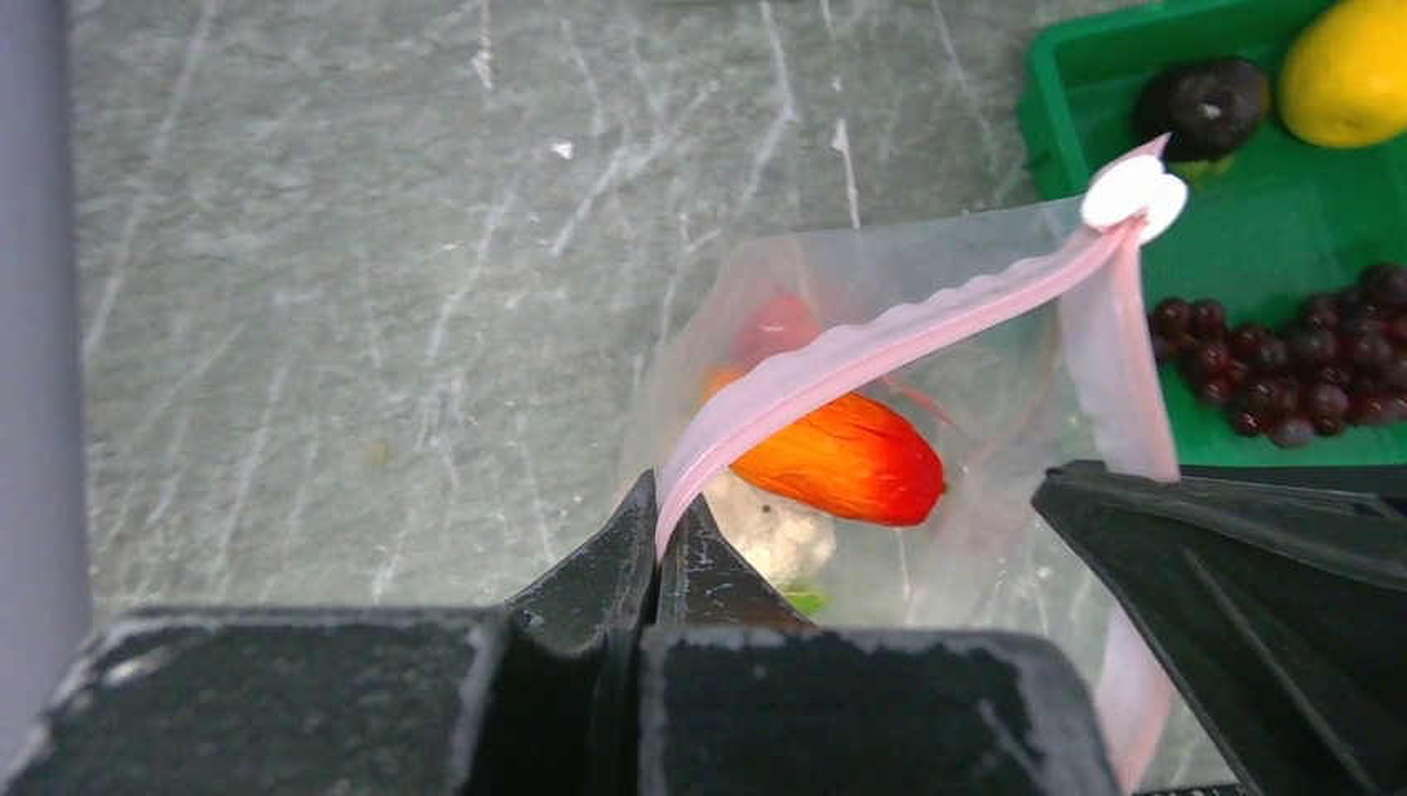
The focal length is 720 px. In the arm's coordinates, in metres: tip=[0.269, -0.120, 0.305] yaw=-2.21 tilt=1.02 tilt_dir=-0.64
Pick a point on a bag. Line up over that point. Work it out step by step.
Bag: pixel (881, 355)
Spot straight below the gripper: (687, 493)
Gap right in the picture ≈ 0.041 m
Gap up in the picture ≈ 0.025 m
Picture right, in the arm's axes = (cos(yaw), sin(yaw)) = (cos(-2.21), sin(-2.21)) = (-0.597, -0.803)
Picture up, in the arm's axes = (-sin(yaw), cos(yaw)) = (0.803, -0.597)
Move = gap right · picture right + gap up · picture up = 0.041 · (-0.597, -0.803) + 0.025 · (0.803, -0.597) = (-0.004, -0.048) m
New position = tip + move = (0.269, -0.120) + (-0.004, -0.048) = (0.265, -0.168) m
Length of the move = √((-0.004)² + (-0.048)²) = 0.048 m
Lined up before the move (within 0.02 m)? 0.048 ≥ 0.02, so no
